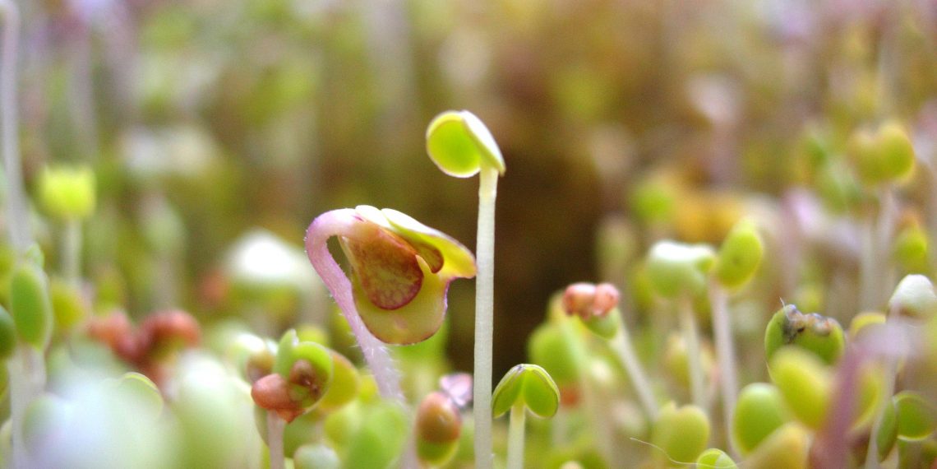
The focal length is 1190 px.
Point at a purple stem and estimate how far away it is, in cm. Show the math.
Pixel: (347, 300)
Opposite edges: (316, 218), (392, 397)
Apparent size = sqrt((392 - 316)**2 + (397 - 218)**2) = 194 px
Actual size ~ 1.4 cm
Distance from the camera = focal length * actual size / apparent size = 1190 * 1.4 / 194 = 8.6 cm
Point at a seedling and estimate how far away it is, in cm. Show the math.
Pixel: (724, 280)
Opposite edges: (724, 421), (740, 222)
Apparent size = sqrt((740 - 724)**2 + (421 - 222)**2) = 200 px
Actual size ~ 1.6 cm
Distance from the camera = focal length * actual size / apparent size = 1190 * 1.6 / 200 = 9.5 cm
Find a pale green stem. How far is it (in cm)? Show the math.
Pixel: (724, 352)
Opposite edges: (717, 280), (736, 455)
Apparent size = sqrt((736 - 717)**2 + (455 - 280)**2) = 176 px
Actual size ~ 1.4 cm
Distance from the camera = focal length * actual size / apparent size = 1190 * 1.4 / 176 = 9.5 cm
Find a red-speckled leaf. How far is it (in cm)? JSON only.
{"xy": [383, 266], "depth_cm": 8.2}
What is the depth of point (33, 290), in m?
0.083
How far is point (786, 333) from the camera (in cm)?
8.1
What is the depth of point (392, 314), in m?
0.083
